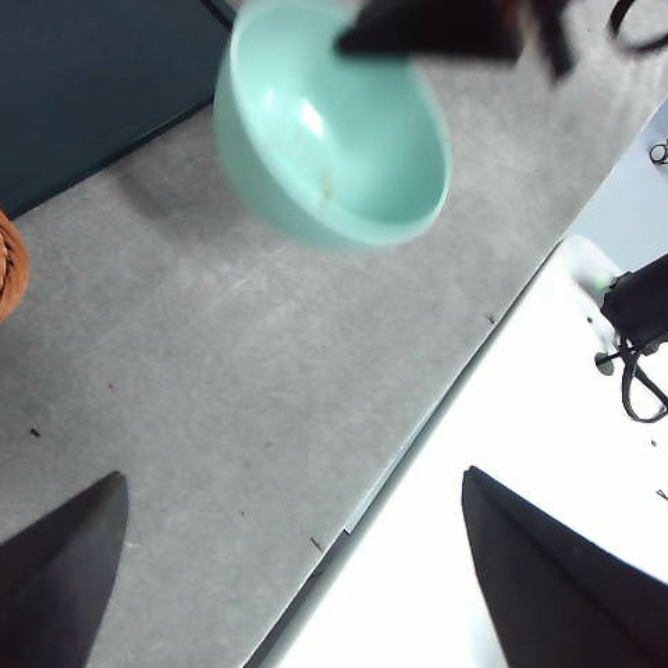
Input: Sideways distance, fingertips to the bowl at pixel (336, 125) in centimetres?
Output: right by 2.2 cm
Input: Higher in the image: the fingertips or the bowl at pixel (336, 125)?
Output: the bowl at pixel (336, 125)
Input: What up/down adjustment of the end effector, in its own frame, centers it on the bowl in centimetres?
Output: up by 5.6 cm
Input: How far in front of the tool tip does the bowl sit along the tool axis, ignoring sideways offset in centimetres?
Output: 29.2 cm
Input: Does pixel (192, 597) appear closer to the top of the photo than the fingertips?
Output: no
